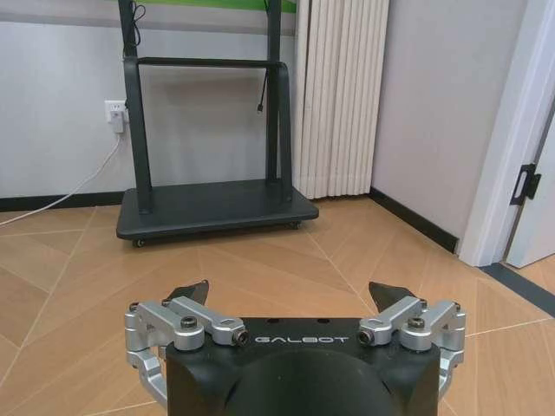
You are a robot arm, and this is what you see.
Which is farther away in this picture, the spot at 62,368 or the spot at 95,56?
spot at 95,56

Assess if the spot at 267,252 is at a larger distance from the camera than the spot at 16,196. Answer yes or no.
no

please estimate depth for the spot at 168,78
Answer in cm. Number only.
134.0

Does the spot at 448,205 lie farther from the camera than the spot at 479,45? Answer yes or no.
yes

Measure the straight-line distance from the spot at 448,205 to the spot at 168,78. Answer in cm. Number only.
115.3

